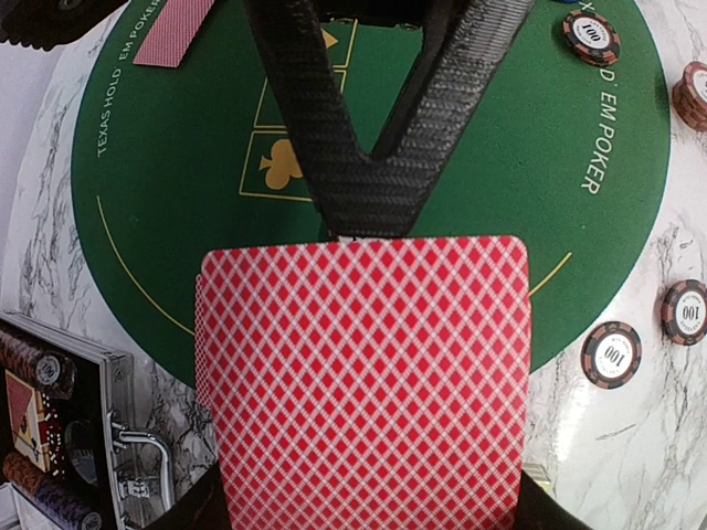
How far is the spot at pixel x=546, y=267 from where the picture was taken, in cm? 18.7cm
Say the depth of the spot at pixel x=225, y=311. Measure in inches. 2.7in
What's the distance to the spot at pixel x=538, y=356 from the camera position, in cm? 18.6cm
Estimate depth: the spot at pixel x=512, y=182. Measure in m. 0.192m
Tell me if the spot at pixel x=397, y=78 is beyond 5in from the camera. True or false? true
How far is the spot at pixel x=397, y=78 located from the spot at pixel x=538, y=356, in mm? 182mm
